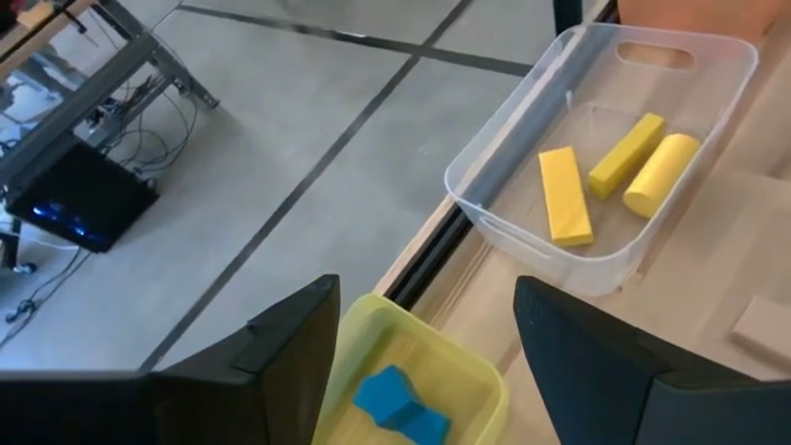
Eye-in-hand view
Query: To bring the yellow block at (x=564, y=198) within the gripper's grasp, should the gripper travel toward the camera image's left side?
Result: No.
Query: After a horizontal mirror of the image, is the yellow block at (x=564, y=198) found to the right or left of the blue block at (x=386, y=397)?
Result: Left.
